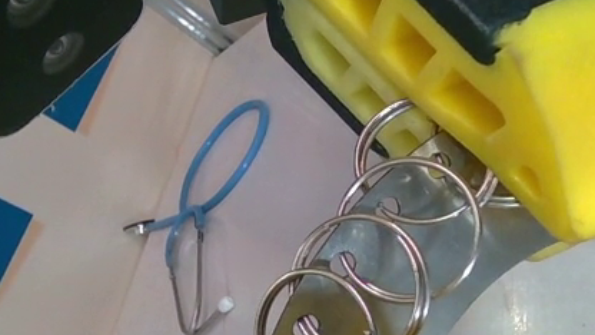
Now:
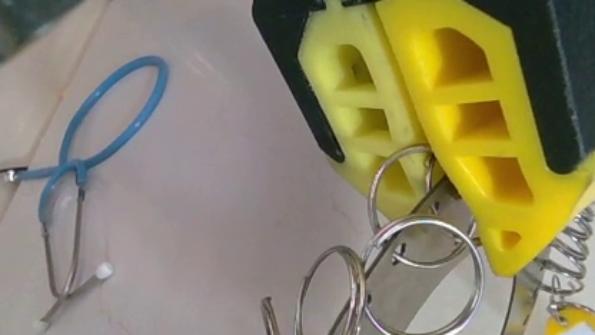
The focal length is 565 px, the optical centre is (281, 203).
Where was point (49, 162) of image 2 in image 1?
[171, 211]
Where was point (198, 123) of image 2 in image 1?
[299, 155]
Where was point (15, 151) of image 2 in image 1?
[142, 205]
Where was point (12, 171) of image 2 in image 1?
[141, 224]
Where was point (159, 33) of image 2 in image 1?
[258, 78]
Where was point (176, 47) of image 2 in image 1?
[274, 88]
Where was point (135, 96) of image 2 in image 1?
[241, 140]
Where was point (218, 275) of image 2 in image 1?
hidden
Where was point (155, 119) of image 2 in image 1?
[260, 157]
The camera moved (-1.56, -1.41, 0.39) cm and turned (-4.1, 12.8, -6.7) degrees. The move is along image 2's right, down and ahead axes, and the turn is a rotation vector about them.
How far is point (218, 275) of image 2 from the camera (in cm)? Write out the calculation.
In image 1: hidden, so can't triangulate
Estimated depth ~ 37.3 cm
